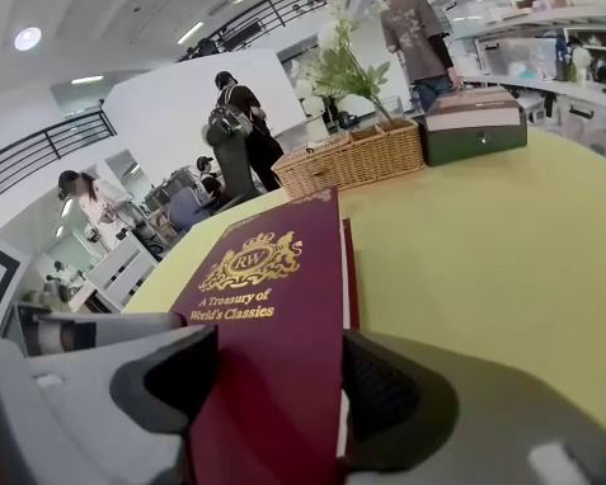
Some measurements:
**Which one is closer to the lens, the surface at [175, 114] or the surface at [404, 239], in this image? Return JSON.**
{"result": "surface at [404, 239]"}

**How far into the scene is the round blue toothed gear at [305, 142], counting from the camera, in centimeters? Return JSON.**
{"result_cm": null}

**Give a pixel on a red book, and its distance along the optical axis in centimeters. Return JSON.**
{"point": [264, 324], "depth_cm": 9.7}

